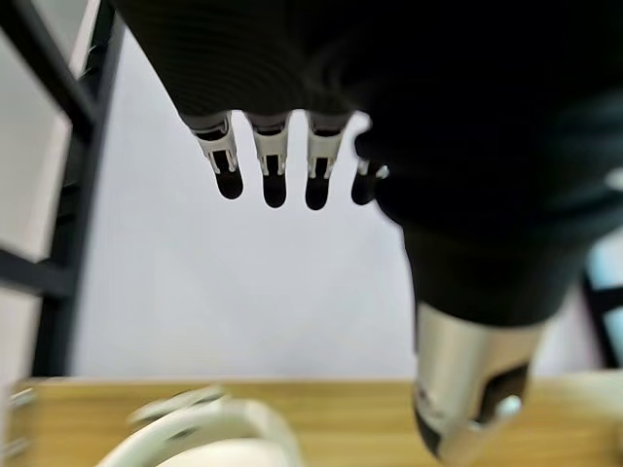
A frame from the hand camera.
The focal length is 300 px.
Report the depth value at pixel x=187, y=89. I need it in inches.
2.7 in
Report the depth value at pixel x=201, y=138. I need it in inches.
4.7 in
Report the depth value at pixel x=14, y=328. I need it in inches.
10.1 in
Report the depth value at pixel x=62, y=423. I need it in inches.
8.1 in
